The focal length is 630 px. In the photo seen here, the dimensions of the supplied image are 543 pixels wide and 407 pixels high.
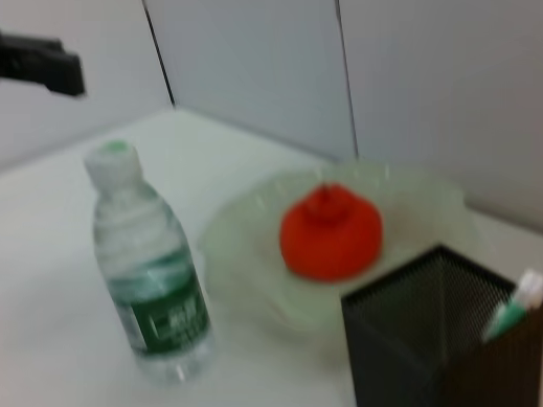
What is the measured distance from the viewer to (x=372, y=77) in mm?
618

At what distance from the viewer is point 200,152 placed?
0.815 m

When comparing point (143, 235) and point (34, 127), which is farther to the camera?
point (34, 127)

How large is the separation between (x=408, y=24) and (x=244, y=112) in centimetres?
32.7

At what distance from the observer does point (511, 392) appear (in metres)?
0.317

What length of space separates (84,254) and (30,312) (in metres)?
0.088

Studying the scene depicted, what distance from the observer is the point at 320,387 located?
0.427 meters

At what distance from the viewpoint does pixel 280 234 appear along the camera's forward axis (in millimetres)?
535

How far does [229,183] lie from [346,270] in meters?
0.250

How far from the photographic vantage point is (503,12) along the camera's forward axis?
1.563 ft

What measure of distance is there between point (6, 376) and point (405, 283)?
1.085ft

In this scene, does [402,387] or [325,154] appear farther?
[325,154]

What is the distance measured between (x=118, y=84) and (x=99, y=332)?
512mm

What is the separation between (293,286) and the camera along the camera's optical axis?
1.721 ft

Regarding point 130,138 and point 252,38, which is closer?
point 252,38

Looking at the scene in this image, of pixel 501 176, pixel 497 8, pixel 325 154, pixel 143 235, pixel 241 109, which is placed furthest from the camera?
pixel 241 109

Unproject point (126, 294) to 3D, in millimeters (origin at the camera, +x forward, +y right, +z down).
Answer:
(415, -95, 60)

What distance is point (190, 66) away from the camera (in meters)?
0.902

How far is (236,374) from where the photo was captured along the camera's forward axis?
1.483 ft

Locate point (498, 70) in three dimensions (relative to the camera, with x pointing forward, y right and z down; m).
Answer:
(0.502, 0.178, -0.104)

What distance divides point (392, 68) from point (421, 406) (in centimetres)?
36.7

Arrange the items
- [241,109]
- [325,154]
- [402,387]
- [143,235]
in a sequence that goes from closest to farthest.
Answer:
[402,387] → [143,235] → [325,154] → [241,109]

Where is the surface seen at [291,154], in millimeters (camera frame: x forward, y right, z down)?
(756, 24, -59)
